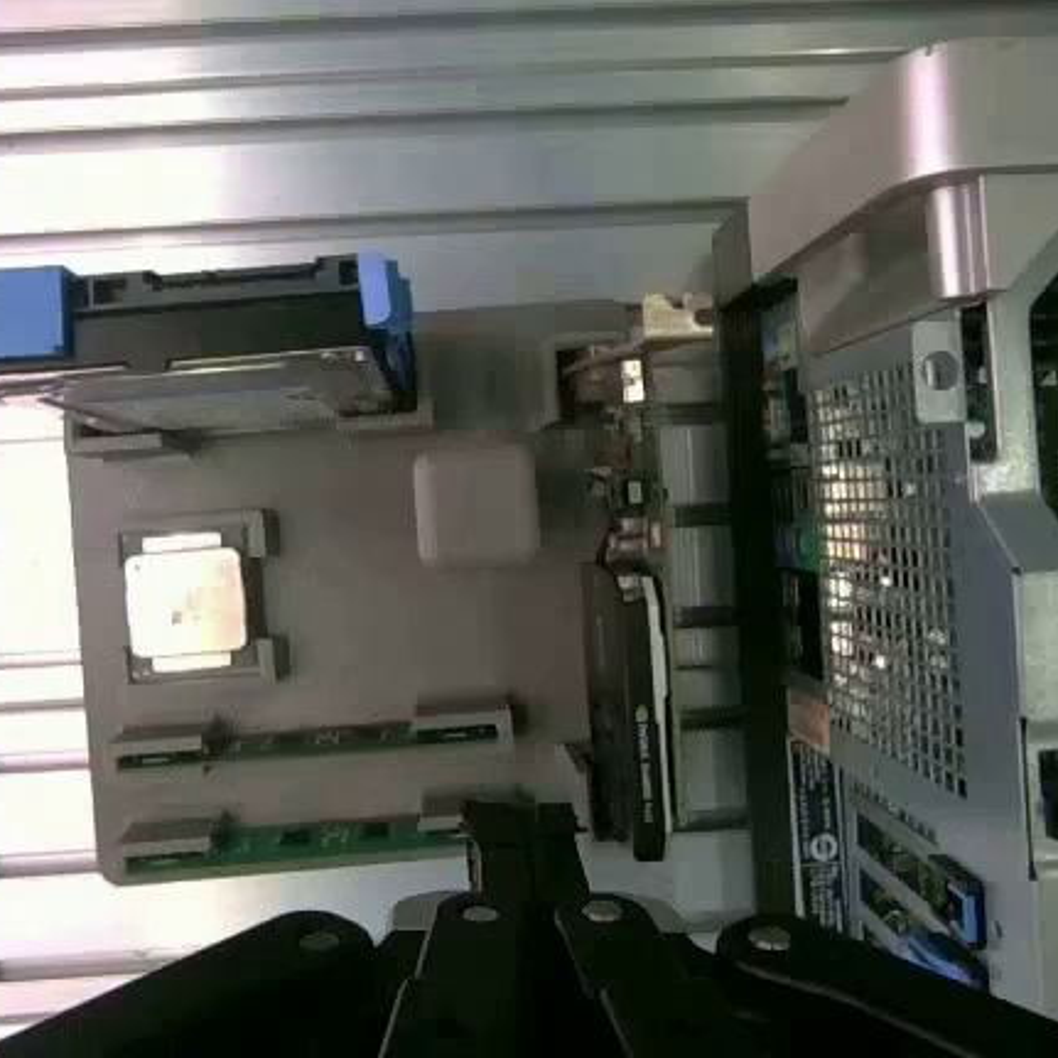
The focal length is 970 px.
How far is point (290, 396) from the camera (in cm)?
27.8
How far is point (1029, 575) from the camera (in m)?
0.21
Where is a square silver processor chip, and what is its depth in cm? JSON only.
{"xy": [185, 590], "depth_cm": 35.0}
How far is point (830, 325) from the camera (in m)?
0.30
